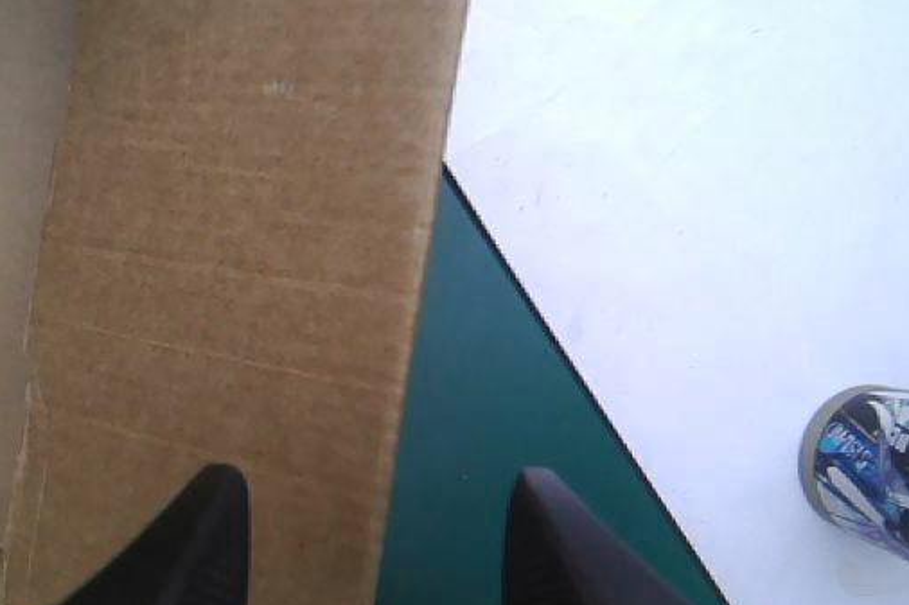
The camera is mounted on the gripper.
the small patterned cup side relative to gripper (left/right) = right
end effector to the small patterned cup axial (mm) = 136
